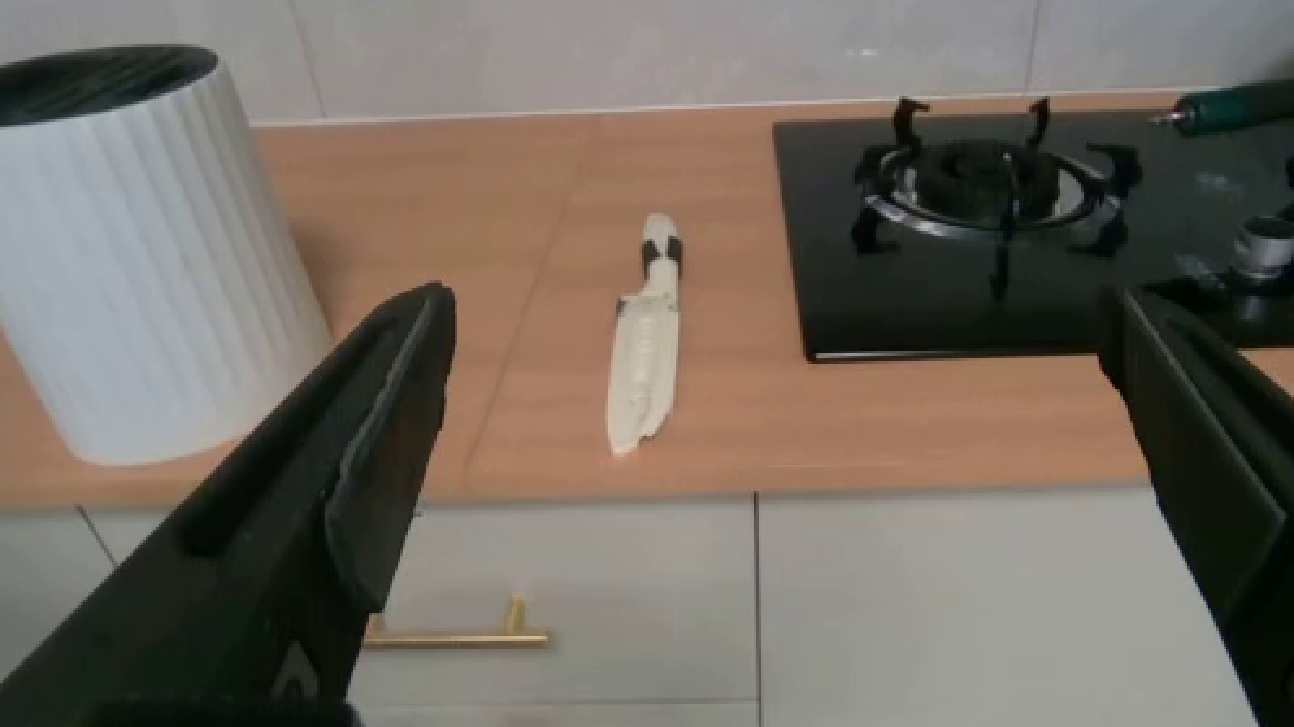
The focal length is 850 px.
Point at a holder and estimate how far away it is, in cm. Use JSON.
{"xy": [123, 224], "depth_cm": 41.0}
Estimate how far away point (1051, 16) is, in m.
0.892
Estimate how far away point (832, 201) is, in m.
0.660
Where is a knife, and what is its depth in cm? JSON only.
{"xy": [643, 341], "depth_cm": 50.8}
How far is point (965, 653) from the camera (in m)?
0.596
